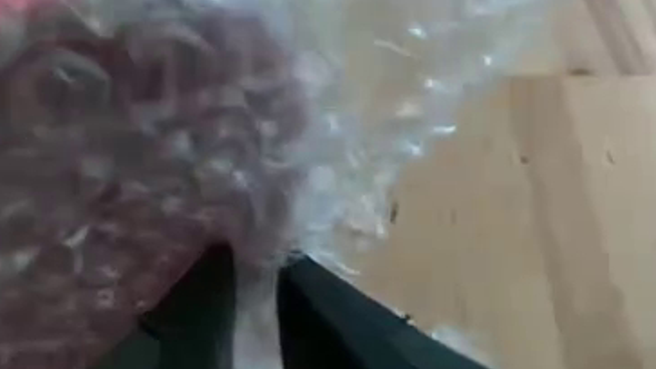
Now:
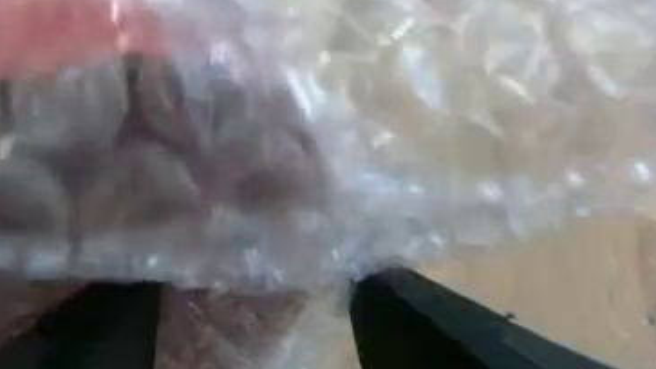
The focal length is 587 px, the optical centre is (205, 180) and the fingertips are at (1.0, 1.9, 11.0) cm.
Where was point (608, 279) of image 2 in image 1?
[485, 130]
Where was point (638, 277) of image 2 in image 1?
[511, 126]
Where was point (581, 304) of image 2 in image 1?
[460, 157]
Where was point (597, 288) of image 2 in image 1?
[477, 139]
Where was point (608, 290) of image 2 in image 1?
[485, 139]
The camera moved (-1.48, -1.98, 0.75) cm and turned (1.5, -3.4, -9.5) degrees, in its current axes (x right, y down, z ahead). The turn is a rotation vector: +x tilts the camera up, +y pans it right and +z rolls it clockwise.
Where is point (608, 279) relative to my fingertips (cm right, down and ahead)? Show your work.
In image 1: (485, 130)
Lens distortion: small
Corrected for the turn = (485, 130) rotated by (-1.5, 3.4, 9.5) degrees = (532, 195)
Disparity in y = 195 − 279 = -84 px
Pixels from centre = 195 − 180 = 15 px
Depth = (focal length × move down − pixels from centre × move ahead) ÷ disparity = (587 × (-1.98) − 15 × 0.75) ÷ (-84) = (-1162.26 − 11.25) ÷ (-84) = -1173.51 ÷ (-84) = 14.0 cm
Right of the camera ≈ 9.8 cm
Down from the camera ≈ 2.4 cm
Offset = (right, down, depth) − fingertips = (9.8, 2.4, 14.0) − (1.0, 1.9, 11.0) = (8.8, 0.5, 3.0) cm
Between the fingers? no
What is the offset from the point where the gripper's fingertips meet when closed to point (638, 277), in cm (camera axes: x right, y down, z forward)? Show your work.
In image 1: (511, 126)
Lens distortion: small
Corrected for the turn = (511, 126) rotated by (-1.5, 3.4, 9.5) degrees = (560, 196)
Disparity in y = 196 − 277 = -81 px
Pixels from centre = 196 − 180 = 16 px
Depth = (focal length × move down − pixels from centre × move ahead) ÷ disparity = (587 × (-1.98) − 16 × 0.75) ÷ (-81) = (-1162.26 − 12) ÷ (-81) = -1174.26 ÷ (-81) = 14.5 cm
Right of the camera ≈ 10.9 cm
Down from the camera ≈ 2.4 cm
Offset = (right, down, depth) − fingertips = (10.9, 2.4, 14.5) − (1.0, 1.9, 11.0) = (9.9, 0.5, 3.5) cm
Between the fingers? no
